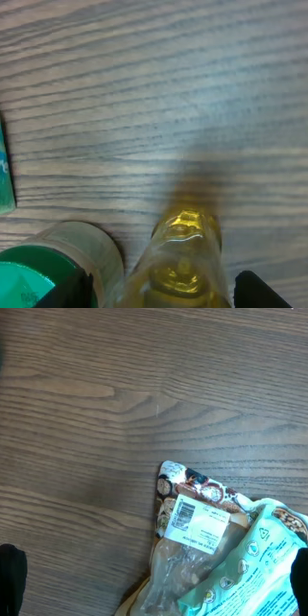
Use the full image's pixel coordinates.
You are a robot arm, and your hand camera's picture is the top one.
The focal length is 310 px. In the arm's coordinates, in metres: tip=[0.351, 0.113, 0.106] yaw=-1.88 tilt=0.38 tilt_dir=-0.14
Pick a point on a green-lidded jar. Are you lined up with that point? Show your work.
Green-lidded jar: pixel (12, 298)
Where the gripper would land: (183, 214)
Error right in the image ≈ -0.070 m
Error up in the image ≈ -0.023 m
Image right, in the arm's axes = (cos(yaw), sin(yaw)) = (cos(-1.88), sin(-1.88)) = (-0.304, -0.953)
Image up, in the arm's axes = (-sin(yaw), cos(yaw)) = (0.953, -0.304)
Move = error right * image right + error up * image up = -0.070 * (-0.304, -0.953) + (-0.023) * (0.953, -0.304) = (-0.001, 0.074) m
Goal = tip + move = (0.351, 0.113) + (-0.001, 0.074) = (0.350, 0.187) m
Distance to move = sqrt((-0.001)^2 + 0.074^2) = 0.074 m
Lined up (within 0.02 m)? 0.074 >= 0.02, so no
